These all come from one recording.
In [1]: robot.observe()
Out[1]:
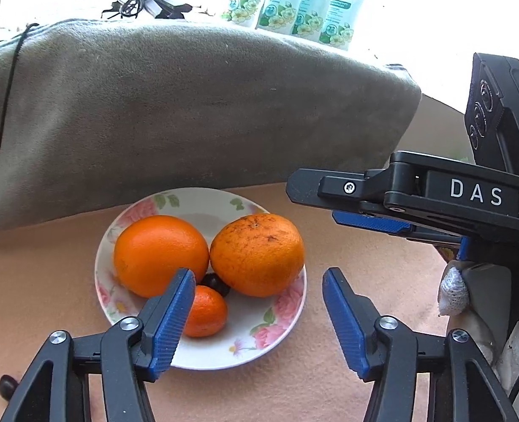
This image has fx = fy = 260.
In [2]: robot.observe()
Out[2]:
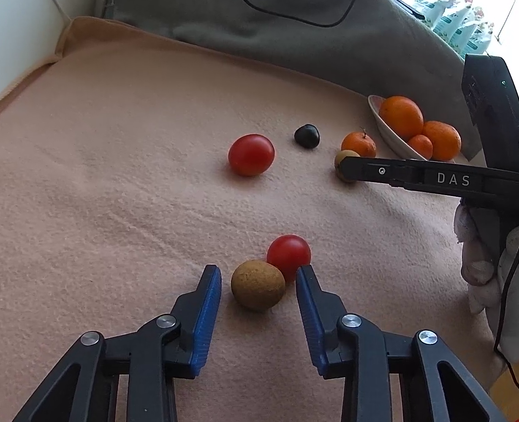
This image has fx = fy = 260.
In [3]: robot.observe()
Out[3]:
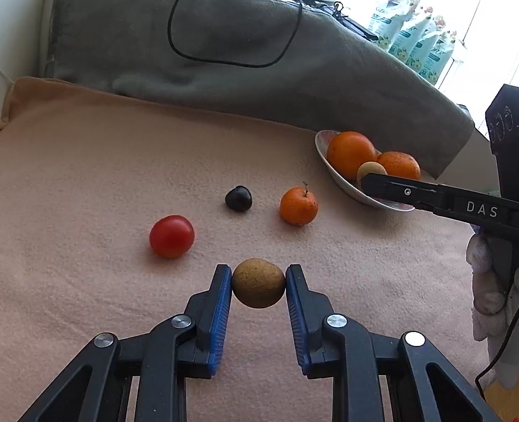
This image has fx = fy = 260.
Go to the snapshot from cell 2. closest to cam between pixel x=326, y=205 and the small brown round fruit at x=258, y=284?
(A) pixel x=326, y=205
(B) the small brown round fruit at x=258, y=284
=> (B) the small brown round fruit at x=258, y=284
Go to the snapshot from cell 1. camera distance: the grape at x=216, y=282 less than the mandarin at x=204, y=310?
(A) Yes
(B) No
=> (B) No
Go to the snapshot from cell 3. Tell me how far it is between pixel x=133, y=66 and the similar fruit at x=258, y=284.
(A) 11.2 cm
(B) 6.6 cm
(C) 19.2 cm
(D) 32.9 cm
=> (D) 32.9 cm
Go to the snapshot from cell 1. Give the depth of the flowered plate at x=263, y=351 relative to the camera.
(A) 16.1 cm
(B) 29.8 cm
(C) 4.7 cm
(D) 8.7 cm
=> (A) 16.1 cm
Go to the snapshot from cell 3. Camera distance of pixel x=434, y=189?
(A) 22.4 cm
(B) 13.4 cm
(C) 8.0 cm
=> (B) 13.4 cm
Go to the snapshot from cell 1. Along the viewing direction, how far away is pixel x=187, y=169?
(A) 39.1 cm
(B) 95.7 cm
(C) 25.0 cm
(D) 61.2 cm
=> (C) 25.0 cm
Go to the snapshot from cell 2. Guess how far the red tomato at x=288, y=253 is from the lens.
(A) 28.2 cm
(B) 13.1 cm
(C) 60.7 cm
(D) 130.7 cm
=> (B) 13.1 cm
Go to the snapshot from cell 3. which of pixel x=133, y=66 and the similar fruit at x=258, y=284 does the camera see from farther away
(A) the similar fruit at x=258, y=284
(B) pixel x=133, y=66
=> (B) pixel x=133, y=66
